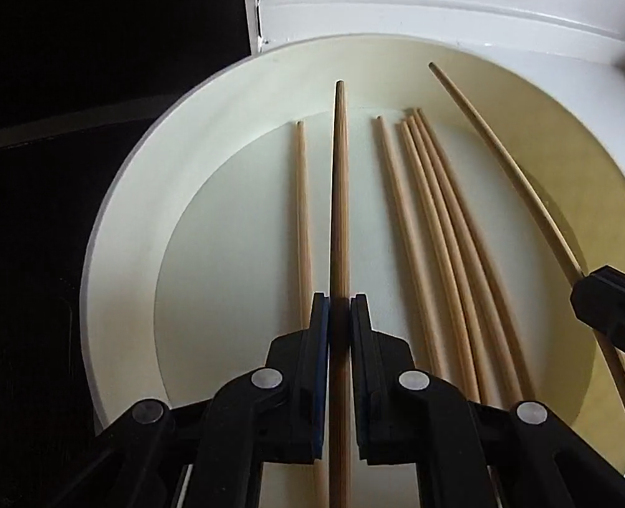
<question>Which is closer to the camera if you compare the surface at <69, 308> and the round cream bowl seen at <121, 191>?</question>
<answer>the round cream bowl seen at <121, 191></answer>
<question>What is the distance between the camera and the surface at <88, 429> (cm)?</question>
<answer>18.4 cm</answer>
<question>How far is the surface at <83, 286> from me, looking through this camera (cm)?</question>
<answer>14.0 cm</answer>
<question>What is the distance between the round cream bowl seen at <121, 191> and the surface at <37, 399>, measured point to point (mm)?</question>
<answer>155 mm</answer>
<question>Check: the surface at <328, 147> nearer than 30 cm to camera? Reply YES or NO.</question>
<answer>YES</answer>
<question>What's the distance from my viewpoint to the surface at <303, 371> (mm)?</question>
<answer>90 mm</answer>
